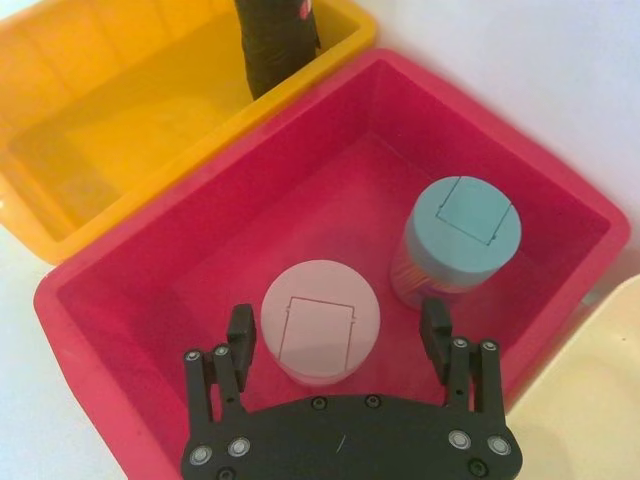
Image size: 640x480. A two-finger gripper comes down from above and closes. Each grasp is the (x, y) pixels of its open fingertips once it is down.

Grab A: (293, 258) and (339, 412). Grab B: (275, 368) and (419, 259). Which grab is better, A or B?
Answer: A

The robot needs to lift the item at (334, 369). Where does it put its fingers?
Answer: [[247, 333], [394, 325]]

